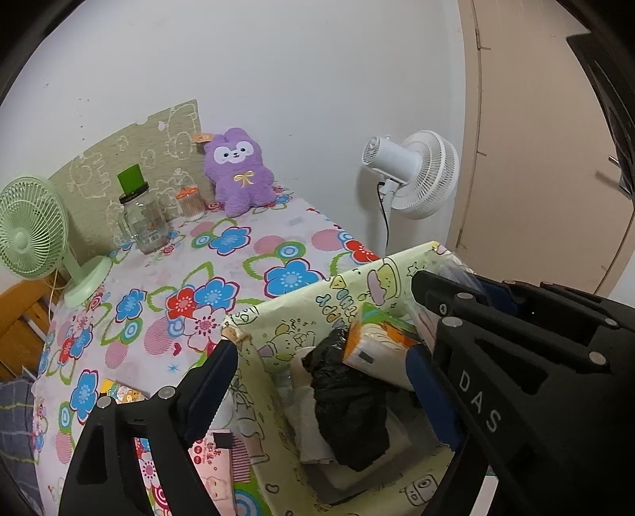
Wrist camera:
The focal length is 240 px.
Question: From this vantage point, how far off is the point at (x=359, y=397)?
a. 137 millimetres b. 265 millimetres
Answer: a. 137 millimetres

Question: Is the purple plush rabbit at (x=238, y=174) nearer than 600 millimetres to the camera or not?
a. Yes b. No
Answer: a. Yes

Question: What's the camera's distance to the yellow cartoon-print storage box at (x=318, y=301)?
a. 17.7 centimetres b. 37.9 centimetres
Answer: a. 17.7 centimetres

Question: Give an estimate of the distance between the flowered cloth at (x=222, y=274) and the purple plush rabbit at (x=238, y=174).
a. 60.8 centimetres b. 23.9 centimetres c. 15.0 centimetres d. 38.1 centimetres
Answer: b. 23.9 centimetres

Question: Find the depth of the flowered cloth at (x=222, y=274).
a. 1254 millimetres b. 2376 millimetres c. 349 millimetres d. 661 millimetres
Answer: c. 349 millimetres

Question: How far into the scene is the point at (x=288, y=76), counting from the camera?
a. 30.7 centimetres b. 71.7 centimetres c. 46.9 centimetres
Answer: c. 46.9 centimetres

